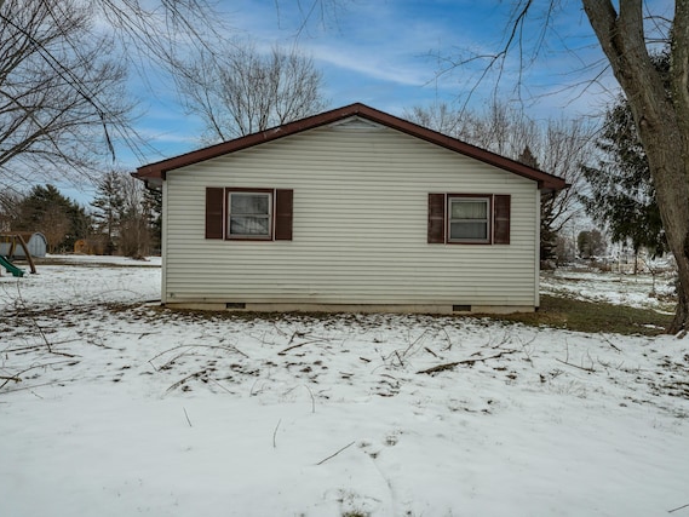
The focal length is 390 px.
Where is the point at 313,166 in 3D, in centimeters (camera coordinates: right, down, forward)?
(-68, -201, 847)

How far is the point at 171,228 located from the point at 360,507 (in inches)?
299

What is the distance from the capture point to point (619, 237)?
11282mm

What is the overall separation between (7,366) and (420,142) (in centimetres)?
776

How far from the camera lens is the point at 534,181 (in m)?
8.47

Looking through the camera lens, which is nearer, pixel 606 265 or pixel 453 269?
pixel 453 269

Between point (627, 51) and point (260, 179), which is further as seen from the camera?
point (260, 179)

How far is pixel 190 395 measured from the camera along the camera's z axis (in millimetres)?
3563

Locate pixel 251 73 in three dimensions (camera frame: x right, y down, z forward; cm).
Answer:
(-485, -967, 2034)

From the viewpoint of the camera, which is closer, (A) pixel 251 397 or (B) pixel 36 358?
(A) pixel 251 397

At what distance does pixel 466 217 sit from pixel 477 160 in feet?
4.16

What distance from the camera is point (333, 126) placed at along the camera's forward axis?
8.47 m

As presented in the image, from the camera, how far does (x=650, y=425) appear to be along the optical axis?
313 cm

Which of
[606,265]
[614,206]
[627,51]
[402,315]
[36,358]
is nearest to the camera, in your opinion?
[36,358]

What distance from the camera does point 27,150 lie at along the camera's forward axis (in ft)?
38.0

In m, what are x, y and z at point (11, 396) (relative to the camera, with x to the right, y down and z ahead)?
(-2.92, 1.21, 3.49)

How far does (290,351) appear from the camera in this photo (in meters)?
5.09

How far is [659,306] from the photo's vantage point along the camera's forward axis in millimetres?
11327

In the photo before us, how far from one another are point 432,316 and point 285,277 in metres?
3.30

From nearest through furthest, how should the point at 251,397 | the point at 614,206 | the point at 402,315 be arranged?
the point at 251,397 → the point at 402,315 → the point at 614,206

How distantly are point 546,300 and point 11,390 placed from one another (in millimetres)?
11345

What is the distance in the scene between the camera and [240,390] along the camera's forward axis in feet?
12.1

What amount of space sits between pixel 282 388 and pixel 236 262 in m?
5.12
